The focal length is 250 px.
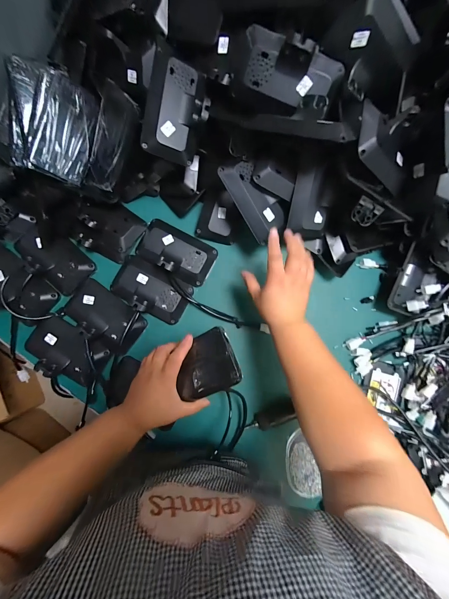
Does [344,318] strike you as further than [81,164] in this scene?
Yes

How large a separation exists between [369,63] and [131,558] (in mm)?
658

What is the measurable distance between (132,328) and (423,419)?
617mm

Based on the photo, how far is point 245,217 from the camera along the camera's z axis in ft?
1.491

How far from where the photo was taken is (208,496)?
0.967 ft

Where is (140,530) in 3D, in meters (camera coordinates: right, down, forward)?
(-0.079, 0.216, 0.238)

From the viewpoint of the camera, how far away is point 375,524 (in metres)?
0.229

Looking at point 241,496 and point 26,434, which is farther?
point 26,434

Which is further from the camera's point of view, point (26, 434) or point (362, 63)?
point (26, 434)

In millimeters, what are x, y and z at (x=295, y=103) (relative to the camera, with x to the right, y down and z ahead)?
(111, -306, 396)

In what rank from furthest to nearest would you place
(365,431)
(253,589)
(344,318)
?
1. (344,318)
2. (365,431)
3. (253,589)

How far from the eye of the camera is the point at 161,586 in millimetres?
198

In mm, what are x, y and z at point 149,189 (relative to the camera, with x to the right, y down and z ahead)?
(-160, -234, 543)

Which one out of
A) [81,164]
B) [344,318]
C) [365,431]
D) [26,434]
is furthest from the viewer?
[26,434]

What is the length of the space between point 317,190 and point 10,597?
576 millimetres

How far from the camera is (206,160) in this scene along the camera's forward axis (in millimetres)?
492

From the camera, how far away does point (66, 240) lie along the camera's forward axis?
526mm

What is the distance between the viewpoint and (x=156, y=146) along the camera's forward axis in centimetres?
41.3

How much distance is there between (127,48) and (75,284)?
42.5cm

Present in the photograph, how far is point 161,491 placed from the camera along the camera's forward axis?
0.954ft

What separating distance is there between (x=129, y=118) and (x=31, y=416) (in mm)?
1404

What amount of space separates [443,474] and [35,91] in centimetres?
104.5

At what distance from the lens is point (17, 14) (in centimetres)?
42.9
